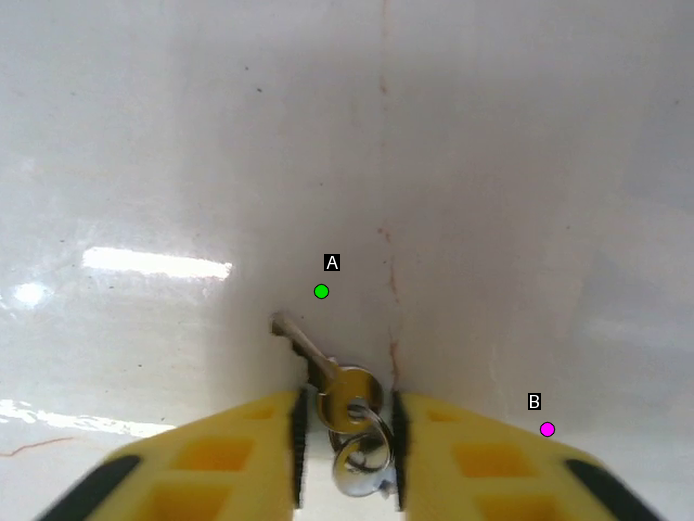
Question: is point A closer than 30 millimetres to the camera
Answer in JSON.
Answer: {"value": false}

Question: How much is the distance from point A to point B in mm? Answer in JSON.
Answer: {"value_mm": 59}

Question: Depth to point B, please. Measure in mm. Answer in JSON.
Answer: {"value_mm": 94}

